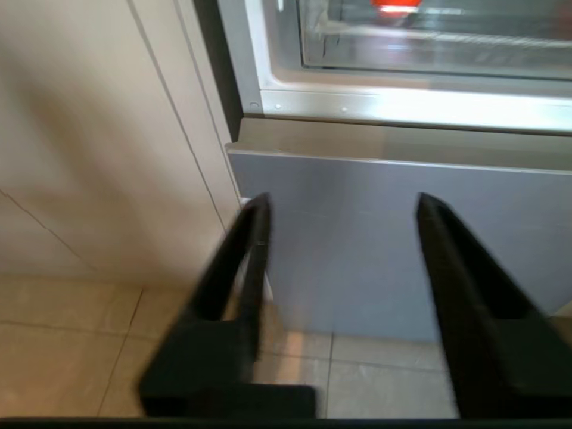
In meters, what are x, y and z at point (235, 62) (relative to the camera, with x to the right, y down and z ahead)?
(-0.057, -0.176, 0.454)

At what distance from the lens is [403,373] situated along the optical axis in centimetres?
103.7

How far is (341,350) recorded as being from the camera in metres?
1.084

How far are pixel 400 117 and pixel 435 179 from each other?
89 millimetres

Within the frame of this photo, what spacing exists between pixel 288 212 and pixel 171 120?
21.5 cm

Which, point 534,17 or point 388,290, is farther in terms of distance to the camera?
point 388,290

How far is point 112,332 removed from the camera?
1.168 metres

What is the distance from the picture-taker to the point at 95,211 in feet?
2.770

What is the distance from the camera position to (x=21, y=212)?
0.905 metres

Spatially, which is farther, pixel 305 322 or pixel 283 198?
pixel 305 322

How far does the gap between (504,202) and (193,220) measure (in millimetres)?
572

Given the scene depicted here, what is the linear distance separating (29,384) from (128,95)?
3.182ft

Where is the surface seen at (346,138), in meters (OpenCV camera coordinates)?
(0.075, -0.094, 0.475)

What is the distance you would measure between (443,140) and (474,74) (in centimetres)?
8.3

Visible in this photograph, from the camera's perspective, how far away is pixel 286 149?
1.561 ft

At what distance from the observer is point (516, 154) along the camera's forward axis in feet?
1.445

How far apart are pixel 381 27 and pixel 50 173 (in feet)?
2.086

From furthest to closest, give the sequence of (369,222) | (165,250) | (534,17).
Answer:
(165,250) → (369,222) → (534,17)

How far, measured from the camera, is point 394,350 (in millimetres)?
1070

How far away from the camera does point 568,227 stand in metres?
0.523

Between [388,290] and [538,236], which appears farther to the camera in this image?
[388,290]

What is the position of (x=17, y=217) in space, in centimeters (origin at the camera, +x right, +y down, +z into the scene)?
(-60.4, 0.6, 92.5)

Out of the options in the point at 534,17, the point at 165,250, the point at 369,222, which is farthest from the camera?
the point at 165,250
